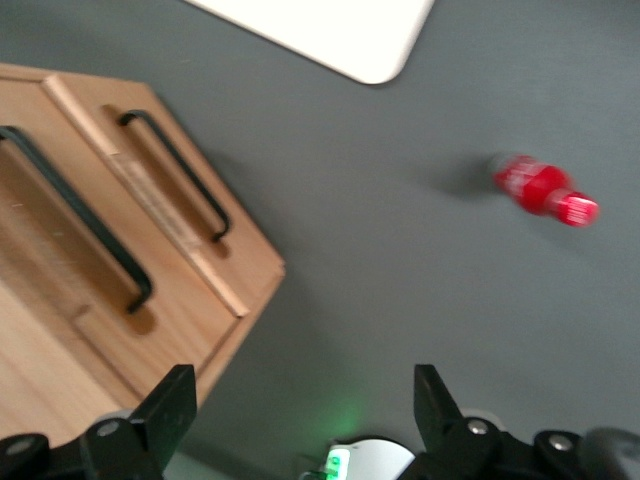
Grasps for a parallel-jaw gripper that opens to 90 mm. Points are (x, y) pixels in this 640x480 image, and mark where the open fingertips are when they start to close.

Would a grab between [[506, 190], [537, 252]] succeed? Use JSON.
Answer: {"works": false, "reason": "misses"}

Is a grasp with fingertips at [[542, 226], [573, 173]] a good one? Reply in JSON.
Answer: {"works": true}

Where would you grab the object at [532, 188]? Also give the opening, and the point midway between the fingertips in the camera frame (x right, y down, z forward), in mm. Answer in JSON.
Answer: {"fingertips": [[526, 222], [600, 179]], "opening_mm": 68, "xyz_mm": [214, -35, 345]}

